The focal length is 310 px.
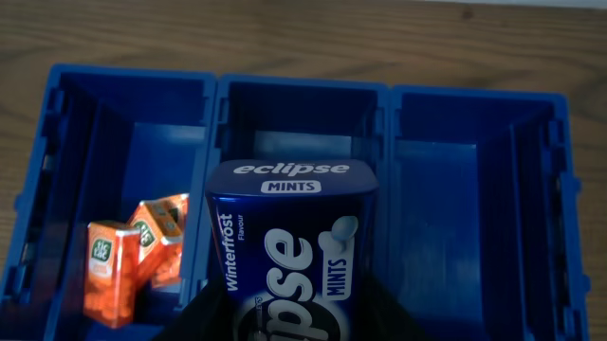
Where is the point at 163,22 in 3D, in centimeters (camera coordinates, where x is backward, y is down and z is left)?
(-28.0, -13.8, 12.6)

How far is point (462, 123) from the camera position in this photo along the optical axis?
218mm

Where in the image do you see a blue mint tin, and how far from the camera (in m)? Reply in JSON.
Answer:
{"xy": [288, 241], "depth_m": 0.064}

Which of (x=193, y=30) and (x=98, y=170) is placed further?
(x=193, y=30)

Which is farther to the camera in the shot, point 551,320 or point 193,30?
point 193,30

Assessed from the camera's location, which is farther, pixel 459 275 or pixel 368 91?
pixel 459 275

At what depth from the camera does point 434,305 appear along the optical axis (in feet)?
0.762

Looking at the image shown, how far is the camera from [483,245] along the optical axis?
23.5 cm

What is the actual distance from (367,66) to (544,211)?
17.1 cm

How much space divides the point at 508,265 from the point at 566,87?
17.8cm

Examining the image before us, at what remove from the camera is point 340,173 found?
0.233 feet

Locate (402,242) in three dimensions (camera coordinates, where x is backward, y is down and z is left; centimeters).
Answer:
(-24.2, 5.3, -7.9)

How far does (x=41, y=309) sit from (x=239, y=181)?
0.625 feet

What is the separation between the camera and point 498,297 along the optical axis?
0.212 metres

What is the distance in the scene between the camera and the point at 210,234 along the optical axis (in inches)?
6.46

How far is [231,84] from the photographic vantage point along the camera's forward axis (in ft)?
0.608

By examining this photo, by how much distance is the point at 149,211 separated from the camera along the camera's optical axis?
20.6cm

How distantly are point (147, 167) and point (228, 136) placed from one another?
10.4 centimetres
